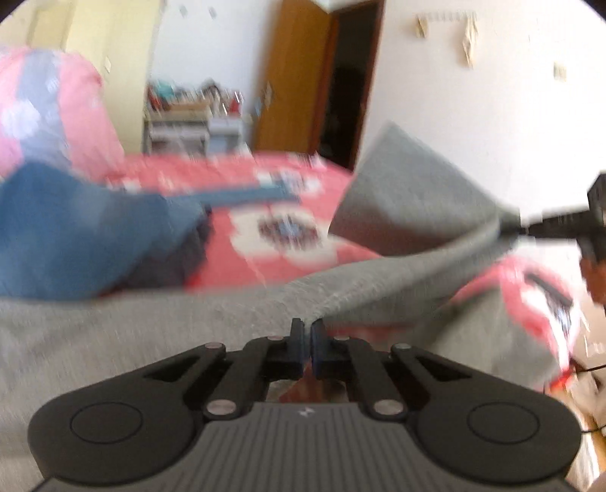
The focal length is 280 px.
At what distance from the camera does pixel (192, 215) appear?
45.4 centimetres.
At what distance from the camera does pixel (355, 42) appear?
220.0 centimetres.
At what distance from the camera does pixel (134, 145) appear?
167.7 centimetres.
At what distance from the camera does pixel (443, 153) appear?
158.4 centimetres.
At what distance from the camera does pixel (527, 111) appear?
102.8 centimetres.
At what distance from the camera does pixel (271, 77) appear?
204.9 centimetres.
